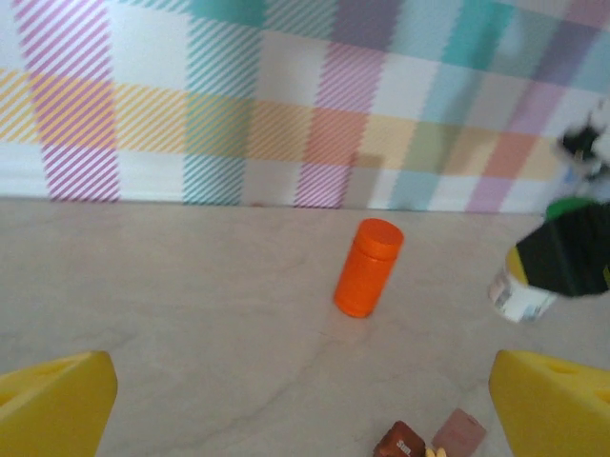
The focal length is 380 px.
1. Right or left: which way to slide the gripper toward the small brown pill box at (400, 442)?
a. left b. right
b
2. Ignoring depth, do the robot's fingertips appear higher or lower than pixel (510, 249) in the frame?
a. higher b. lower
b
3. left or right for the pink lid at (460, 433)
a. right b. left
a
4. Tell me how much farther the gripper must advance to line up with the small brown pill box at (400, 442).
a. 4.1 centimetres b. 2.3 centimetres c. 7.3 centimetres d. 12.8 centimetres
d
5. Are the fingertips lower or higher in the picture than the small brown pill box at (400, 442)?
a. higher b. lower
a
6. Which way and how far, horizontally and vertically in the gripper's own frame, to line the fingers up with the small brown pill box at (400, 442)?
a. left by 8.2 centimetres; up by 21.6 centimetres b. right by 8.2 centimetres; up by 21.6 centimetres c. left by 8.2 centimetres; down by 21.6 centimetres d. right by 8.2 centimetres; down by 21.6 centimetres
d
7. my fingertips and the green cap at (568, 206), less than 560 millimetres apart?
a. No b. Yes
b
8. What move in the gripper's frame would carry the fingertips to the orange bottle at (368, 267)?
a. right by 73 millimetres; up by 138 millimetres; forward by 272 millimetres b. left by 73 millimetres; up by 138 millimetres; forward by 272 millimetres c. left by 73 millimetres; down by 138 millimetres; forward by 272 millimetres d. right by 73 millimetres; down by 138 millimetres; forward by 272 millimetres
d
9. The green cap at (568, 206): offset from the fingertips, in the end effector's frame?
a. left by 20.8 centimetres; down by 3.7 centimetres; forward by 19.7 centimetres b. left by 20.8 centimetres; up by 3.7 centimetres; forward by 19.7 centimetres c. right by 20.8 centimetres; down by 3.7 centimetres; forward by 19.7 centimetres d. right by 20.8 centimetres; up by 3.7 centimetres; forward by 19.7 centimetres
c
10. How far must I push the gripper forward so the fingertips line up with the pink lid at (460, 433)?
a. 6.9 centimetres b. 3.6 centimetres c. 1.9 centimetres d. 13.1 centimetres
d
